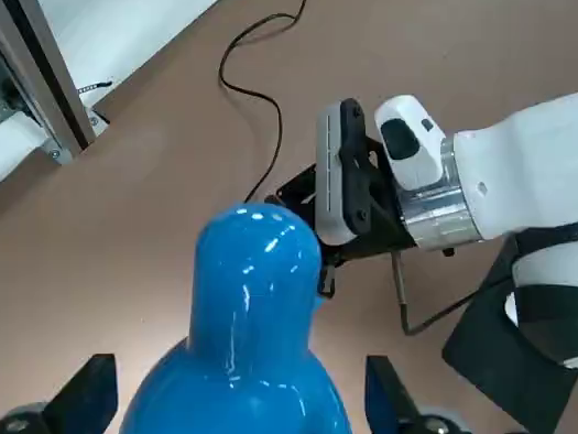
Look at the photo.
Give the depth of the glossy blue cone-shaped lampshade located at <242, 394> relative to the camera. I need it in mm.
166 millimetres

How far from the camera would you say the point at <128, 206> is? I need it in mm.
493 millimetres

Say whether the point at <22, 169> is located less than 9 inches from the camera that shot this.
No

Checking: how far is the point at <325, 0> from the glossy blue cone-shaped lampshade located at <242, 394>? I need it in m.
0.629 metres

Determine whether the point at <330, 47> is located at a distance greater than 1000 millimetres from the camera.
No

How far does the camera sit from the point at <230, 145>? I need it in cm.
54.4 centimetres

